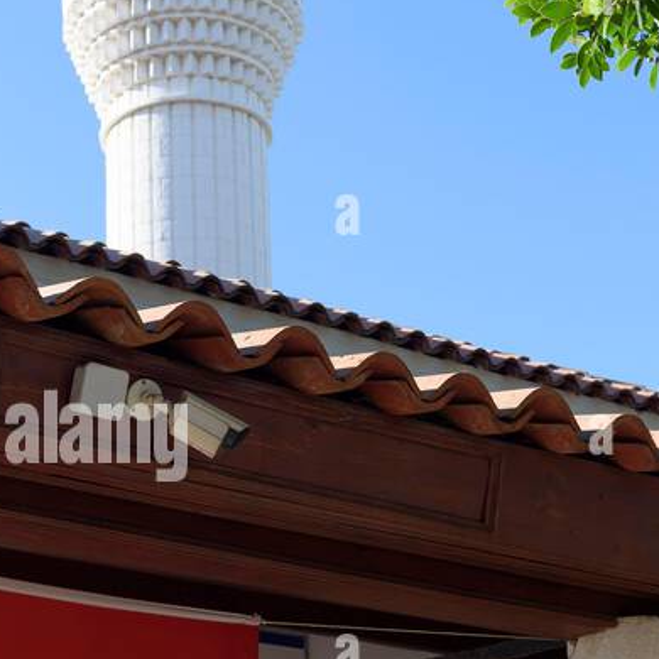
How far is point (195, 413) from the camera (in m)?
3.641
